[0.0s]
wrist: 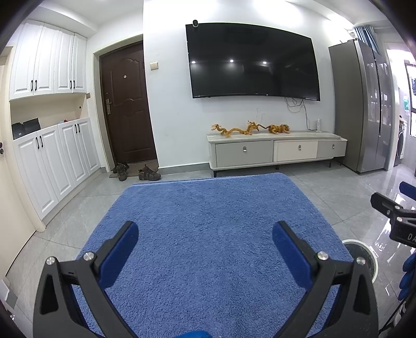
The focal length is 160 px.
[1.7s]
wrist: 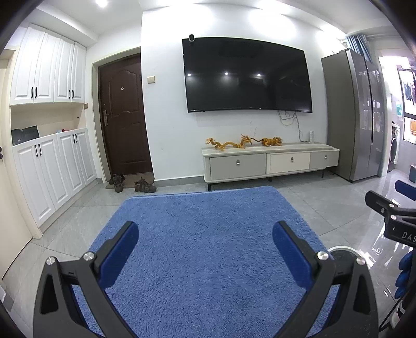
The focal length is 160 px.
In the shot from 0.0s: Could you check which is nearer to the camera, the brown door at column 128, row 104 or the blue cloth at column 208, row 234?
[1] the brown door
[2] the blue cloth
2
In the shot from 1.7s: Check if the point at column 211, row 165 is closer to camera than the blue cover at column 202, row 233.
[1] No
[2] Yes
1
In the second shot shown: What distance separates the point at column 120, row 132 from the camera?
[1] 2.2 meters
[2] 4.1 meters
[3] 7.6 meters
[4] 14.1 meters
1
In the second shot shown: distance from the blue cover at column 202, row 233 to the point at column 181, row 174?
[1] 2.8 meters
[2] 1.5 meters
2
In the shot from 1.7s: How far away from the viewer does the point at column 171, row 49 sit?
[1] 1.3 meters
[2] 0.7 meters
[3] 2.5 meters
1
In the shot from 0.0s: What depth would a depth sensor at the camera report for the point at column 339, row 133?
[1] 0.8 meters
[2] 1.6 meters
2
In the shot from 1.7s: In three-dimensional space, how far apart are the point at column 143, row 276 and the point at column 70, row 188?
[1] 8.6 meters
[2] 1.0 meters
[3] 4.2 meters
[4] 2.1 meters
4
